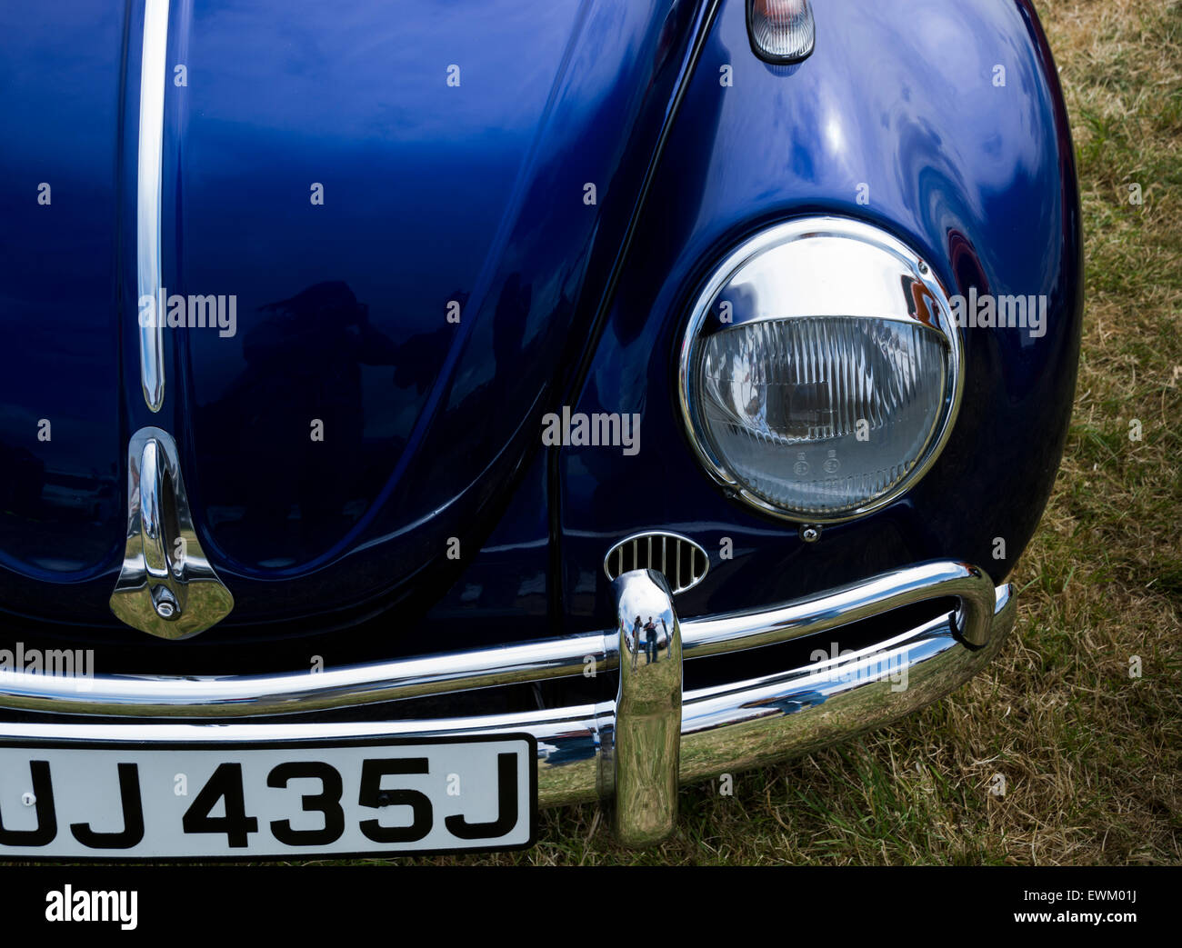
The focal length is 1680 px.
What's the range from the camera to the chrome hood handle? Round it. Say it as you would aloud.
One hundred thirty-two centimetres.
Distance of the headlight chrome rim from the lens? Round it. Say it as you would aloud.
One hundred thirty-five centimetres.
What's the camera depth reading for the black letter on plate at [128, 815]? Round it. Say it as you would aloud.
One hundred thirty-two centimetres.
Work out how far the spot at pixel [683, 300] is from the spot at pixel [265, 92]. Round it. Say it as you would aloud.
Thirty-eight centimetres.
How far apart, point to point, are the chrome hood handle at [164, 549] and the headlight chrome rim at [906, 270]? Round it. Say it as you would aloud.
Sixty-three centimetres.
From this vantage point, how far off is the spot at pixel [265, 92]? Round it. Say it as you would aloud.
One hundred thirty-six centimetres.
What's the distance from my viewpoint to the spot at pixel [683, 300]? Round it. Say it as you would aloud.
One hundred thirty-five centimetres.
